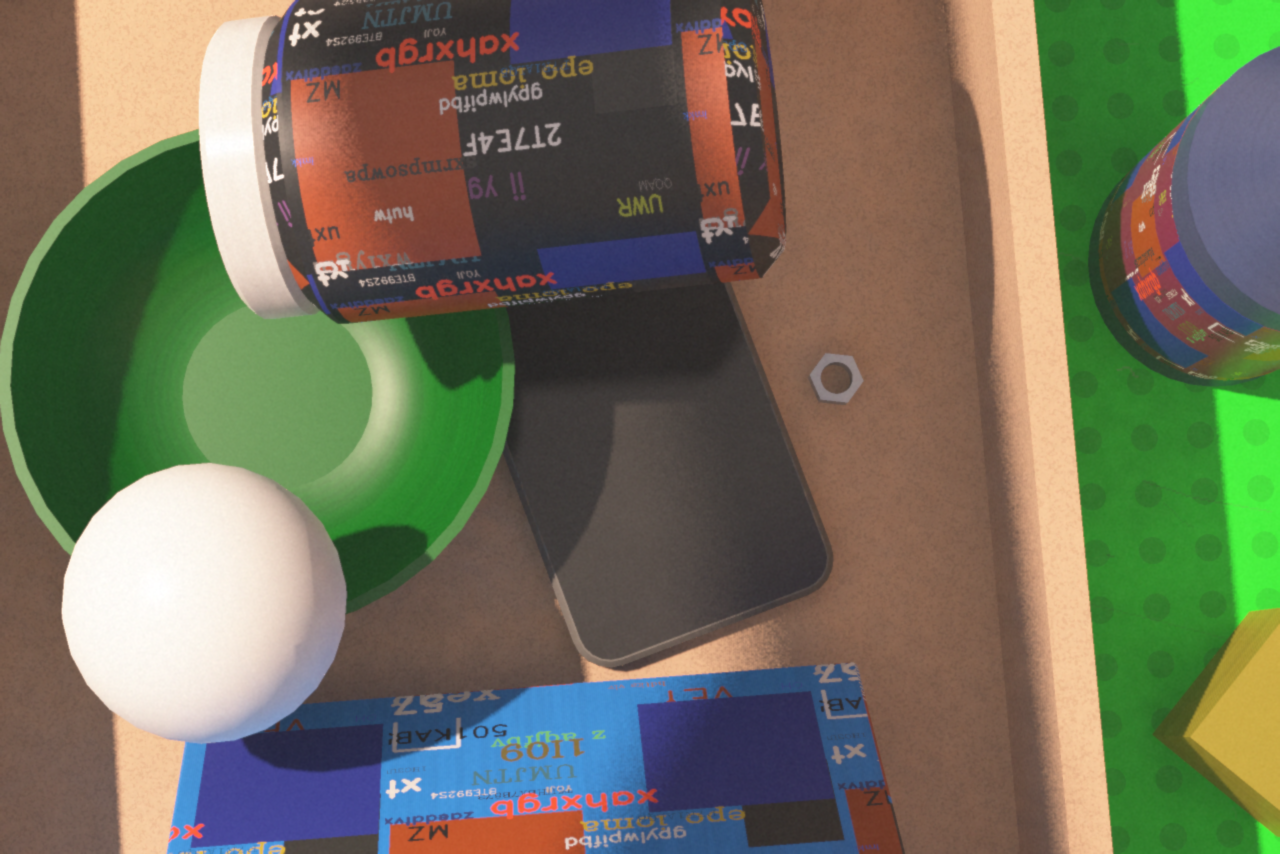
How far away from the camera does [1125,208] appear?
663 mm

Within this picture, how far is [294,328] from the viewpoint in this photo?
69.4 centimetres

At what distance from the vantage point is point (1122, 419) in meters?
0.705

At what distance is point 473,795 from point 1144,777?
0.628ft

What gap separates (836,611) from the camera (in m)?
0.694

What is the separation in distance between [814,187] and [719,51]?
0.146m

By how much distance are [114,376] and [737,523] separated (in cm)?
17.2

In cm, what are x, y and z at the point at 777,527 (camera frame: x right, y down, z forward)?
(3.7, 2.7, 68.8)

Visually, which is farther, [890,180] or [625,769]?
[890,180]

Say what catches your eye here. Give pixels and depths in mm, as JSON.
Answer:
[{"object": "jar", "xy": [489, 152], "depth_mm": 571}]

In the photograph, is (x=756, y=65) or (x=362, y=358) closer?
(x=756, y=65)

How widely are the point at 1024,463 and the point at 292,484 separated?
0.197m

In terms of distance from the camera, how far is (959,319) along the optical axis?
703 mm

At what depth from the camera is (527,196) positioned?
0.573 meters

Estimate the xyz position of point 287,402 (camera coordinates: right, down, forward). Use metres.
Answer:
(-0.096, -0.007, 0.692)

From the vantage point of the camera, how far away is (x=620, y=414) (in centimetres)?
69.0

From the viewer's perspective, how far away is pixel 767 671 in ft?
2.191

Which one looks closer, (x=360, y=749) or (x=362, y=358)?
(x=360, y=749)
